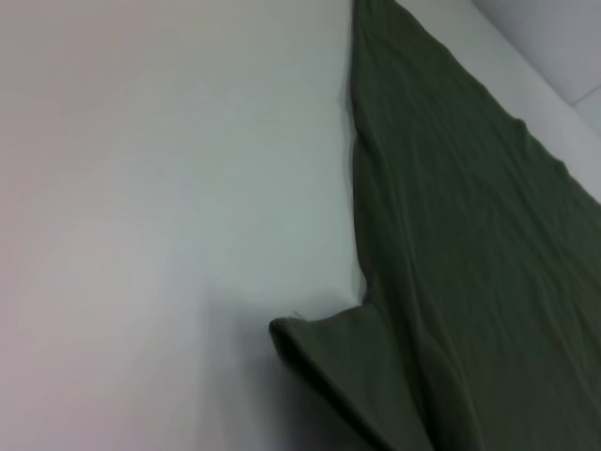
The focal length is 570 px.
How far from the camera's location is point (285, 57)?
1.232 ft

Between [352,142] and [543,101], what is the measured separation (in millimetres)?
587

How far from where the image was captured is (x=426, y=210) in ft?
1.293

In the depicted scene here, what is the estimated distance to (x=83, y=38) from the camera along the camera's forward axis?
0.829ft

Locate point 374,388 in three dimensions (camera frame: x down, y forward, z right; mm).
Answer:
(73, 263, 37)

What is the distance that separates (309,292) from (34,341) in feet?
0.419

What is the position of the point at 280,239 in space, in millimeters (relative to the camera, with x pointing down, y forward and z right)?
(5, 273, -7)

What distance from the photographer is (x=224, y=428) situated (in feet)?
0.653

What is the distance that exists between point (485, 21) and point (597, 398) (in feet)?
2.056

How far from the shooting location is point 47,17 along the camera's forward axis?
24.5 cm

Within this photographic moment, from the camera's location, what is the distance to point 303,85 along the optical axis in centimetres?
37.2

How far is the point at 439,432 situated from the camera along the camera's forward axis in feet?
0.867

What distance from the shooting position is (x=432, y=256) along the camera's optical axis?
363 millimetres

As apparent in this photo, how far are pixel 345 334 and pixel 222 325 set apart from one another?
71mm

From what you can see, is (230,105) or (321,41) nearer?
(230,105)

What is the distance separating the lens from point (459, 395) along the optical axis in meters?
0.286

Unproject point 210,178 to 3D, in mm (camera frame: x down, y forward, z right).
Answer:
(-23, 262, -38)

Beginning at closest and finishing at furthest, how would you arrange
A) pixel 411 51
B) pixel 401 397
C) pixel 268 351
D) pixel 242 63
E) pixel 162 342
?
1. pixel 162 342
2. pixel 268 351
3. pixel 401 397
4. pixel 242 63
5. pixel 411 51

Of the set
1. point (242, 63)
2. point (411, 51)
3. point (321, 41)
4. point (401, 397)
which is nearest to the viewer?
point (401, 397)

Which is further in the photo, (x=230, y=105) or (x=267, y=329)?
(x=230, y=105)

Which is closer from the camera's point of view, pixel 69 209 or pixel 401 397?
pixel 69 209

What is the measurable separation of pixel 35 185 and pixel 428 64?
0.449m

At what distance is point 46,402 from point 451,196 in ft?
1.113
